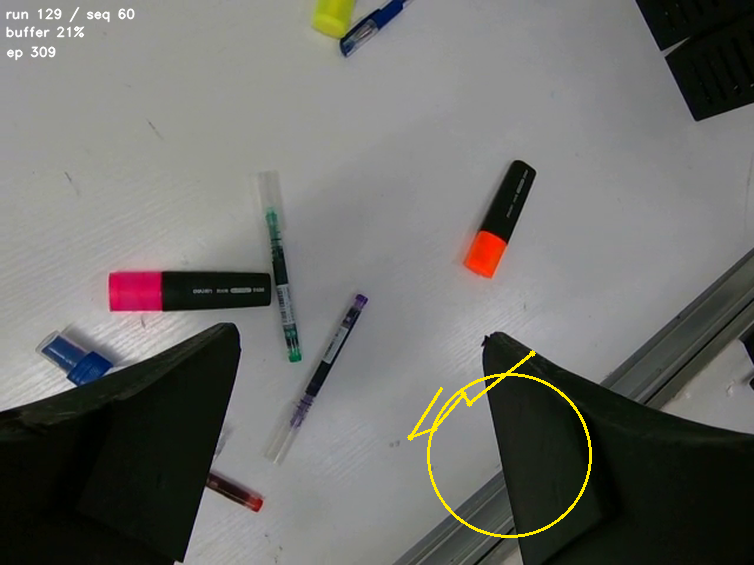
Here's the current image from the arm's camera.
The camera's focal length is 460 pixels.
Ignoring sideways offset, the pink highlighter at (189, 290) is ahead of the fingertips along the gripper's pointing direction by 11 cm.
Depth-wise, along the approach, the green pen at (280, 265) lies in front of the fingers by 14 cm.
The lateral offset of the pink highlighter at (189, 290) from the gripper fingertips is 12 cm to the left.
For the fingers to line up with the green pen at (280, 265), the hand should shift 7 cm to the left.
